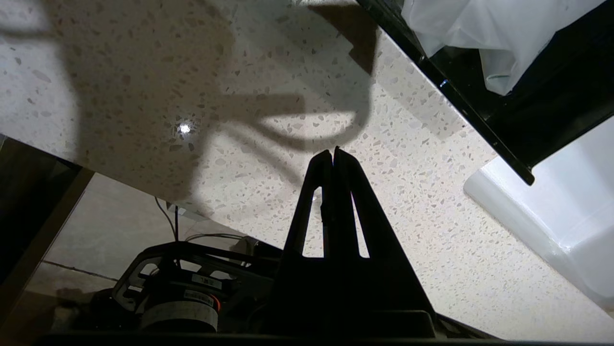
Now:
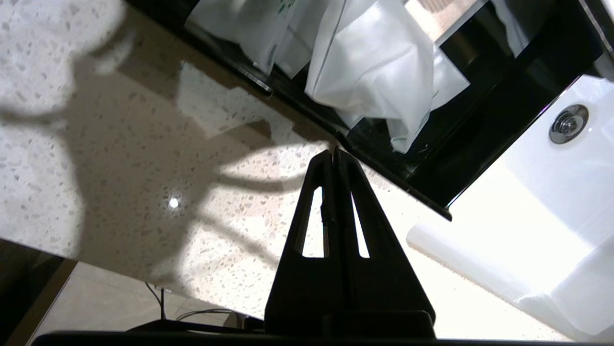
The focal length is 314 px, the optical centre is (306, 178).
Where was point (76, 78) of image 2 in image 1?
out of view
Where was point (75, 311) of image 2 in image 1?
[91, 223]
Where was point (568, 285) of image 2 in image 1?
[590, 246]
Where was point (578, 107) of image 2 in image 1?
out of view
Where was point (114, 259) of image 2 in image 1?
[144, 177]
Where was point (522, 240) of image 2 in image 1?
[556, 197]
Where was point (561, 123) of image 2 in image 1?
out of view
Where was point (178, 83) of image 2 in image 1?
out of view
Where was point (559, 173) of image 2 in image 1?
out of view
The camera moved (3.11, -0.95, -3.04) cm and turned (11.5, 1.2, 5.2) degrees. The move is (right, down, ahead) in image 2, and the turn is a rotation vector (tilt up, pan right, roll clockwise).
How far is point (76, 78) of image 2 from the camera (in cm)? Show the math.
Same point in image 1: out of view, so can't triangulate
Estimated depth ≈ 16.0 cm
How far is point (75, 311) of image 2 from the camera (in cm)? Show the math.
Same point in image 1: (91, 223)
Lens distortion: small
With the camera's turn undone = (91, 223) rotated by (-11.5, -1.2, -5.2) degrees = (77, 313)
Shift in x = 77 - 75 = 2 px, too small to triangulate
Estimated depth ≈ 117.0 cm
